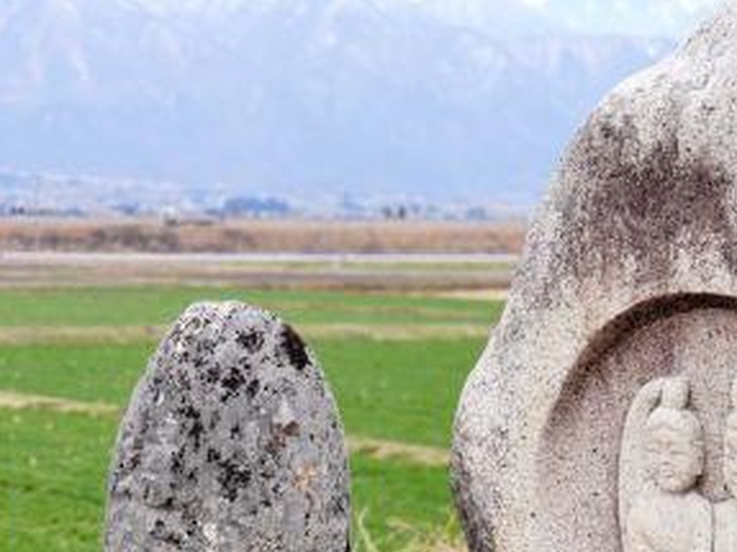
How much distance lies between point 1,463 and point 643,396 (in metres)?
22.6

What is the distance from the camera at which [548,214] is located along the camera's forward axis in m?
8.37

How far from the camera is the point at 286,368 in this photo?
9.76m

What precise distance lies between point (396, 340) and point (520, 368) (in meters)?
46.0

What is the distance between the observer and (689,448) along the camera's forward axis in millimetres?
7901

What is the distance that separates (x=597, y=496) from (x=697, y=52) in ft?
5.75

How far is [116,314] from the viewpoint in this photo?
2446 inches

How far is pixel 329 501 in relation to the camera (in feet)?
32.1

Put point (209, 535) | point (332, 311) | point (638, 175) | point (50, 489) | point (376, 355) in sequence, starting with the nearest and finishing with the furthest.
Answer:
point (638, 175) < point (209, 535) < point (50, 489) < point (376, 355) < point (332, 311)

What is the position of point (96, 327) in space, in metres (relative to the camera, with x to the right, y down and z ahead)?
(-7.26, 1.37, 56.20)

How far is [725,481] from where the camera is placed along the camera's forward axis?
25.7 feet

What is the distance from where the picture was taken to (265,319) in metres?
9.84

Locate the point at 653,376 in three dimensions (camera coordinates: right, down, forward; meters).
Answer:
(1.08, 0.38, 8.09)

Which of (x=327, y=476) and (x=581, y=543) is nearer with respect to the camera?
(x=581, y=543)

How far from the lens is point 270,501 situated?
9.63 meters

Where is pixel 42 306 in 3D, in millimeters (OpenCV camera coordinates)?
(-10044, 947, 64829)

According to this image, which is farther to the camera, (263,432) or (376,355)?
(376,355)

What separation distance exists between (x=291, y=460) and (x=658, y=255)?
98.4 inches

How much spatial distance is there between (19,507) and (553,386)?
18584 mm

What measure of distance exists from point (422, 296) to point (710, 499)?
217ft

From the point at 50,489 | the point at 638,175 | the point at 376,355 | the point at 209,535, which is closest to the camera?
the point at 638,175

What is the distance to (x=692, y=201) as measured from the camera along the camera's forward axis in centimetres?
774

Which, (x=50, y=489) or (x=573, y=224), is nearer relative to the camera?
(x=573, y=224)
